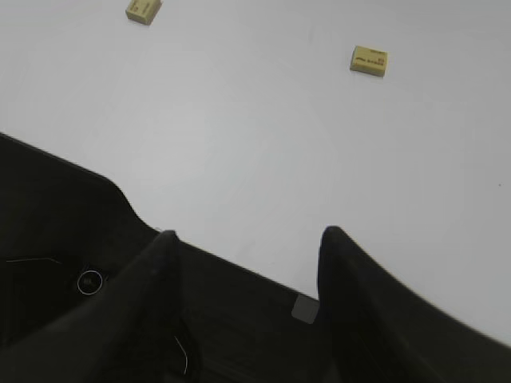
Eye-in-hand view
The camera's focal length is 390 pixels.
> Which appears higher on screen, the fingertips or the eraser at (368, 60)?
The eraser at (368, 60)
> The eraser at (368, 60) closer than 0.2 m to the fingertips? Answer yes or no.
No
